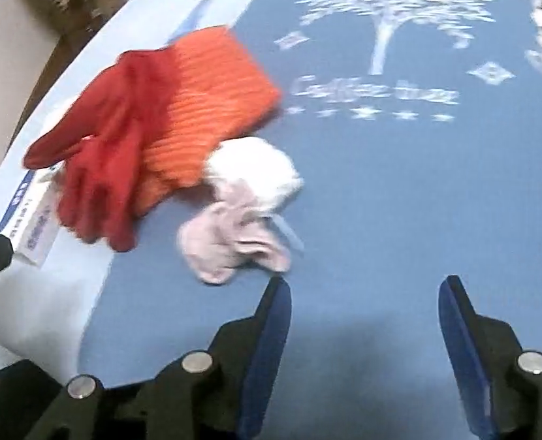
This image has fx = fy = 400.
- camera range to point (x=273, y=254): 21.5 cm
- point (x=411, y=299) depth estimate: 20.5 cm
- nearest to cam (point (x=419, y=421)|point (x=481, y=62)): point (x=419, y=421)
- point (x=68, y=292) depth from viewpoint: 28.3 cm
